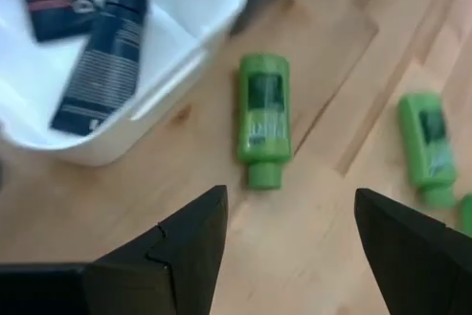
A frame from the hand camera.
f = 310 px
the bottle located at [264, 146] width, estimated (centimetres) = 3
est. distance the white rectangular plastic bin located at [13, 71] to the bottle located at [264, 146] (centimetres) = 17
the bottle located at [264, 146] tip-to-tip length (centimetres) = 10
